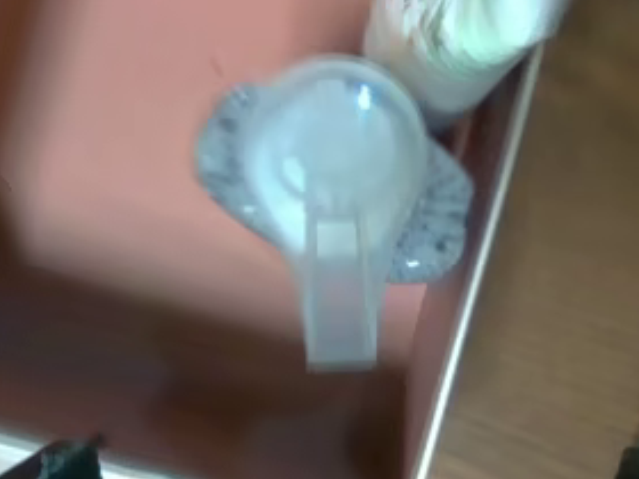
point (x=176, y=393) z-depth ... 12 in
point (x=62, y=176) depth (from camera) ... 12 in
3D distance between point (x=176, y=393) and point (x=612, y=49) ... 9 in
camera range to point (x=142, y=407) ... 12 in
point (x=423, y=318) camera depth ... 12 in
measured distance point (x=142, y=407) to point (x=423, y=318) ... 5 in
